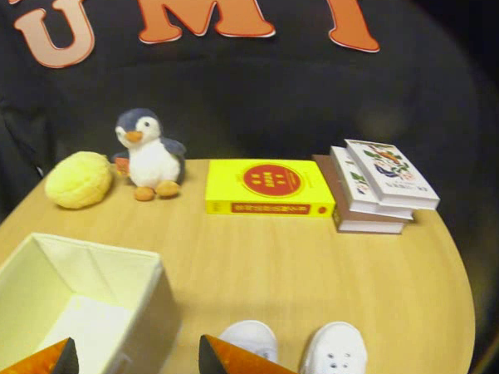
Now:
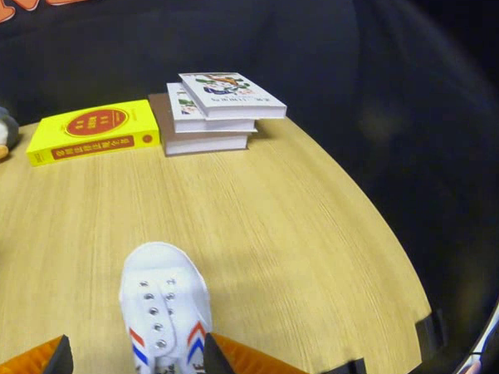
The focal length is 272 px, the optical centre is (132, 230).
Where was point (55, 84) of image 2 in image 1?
[219, 121]
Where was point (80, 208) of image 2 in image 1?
[265, 273]
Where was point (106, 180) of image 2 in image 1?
[288, 247]
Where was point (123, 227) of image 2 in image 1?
[305, 301]
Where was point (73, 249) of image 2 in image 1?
[260, 316]
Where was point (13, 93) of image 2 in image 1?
[173, 121]
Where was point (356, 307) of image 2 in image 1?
out of view
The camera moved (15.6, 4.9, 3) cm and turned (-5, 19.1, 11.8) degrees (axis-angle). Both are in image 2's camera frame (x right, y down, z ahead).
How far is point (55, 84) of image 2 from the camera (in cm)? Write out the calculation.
Match in image 1: (219, 121)
Lens distortion: too large to triangulate
Estimated depth: about 65.5 cm
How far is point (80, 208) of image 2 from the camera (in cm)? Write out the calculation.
Match in image 1: (265, 273)
Lens distortion: too large to triangulate
Estimated depth: about 40.5 cm
